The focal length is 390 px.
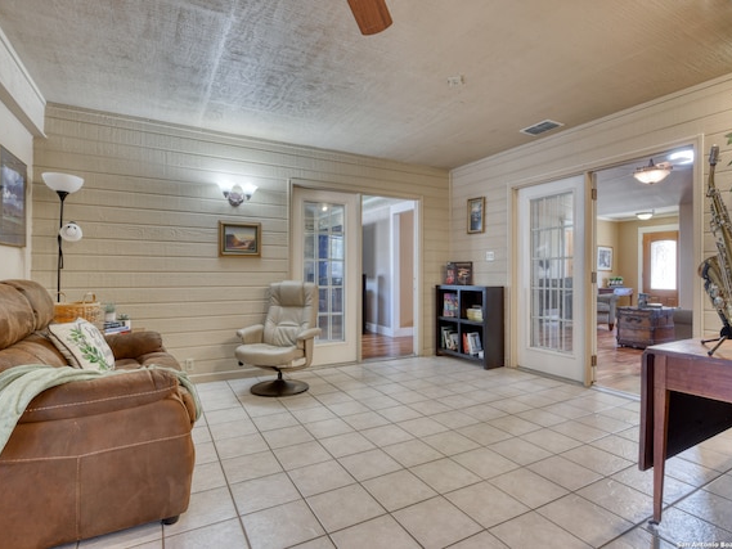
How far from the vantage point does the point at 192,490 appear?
2.08 m

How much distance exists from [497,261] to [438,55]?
2.78 metres

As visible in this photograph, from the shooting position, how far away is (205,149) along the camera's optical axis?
4.08 m

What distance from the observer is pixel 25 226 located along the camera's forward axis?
318 cm

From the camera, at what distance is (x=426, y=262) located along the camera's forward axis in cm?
533

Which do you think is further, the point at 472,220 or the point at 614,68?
the point at 472,220

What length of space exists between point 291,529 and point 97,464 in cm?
84

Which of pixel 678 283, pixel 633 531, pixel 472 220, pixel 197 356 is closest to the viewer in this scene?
pixel 633 531

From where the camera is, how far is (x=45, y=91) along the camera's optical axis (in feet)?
10.6

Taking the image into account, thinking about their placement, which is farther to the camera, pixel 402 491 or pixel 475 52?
pixel 475 52

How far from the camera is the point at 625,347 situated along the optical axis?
594cm

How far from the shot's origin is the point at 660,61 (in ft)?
8.63

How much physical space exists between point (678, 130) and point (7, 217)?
198 inches

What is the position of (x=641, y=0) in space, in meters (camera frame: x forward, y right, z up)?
(2.07, 1.47, 1.46)

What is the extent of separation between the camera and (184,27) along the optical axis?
2.37m

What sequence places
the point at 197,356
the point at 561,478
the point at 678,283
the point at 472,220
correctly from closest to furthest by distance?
the point at 561,478
the point at 197,356
the point at 472,220
the point at 678,283

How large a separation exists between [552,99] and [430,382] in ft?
9.33

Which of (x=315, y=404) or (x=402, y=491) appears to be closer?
(x=402, y=491)

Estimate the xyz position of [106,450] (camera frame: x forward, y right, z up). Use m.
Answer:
(1.63, -1.06, -0.72)

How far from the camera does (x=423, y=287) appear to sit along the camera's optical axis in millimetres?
5306

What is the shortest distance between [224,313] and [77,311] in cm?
139

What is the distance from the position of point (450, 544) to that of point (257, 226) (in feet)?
11.4

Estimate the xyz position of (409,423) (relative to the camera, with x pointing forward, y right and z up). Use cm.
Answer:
(294, 33, -112)
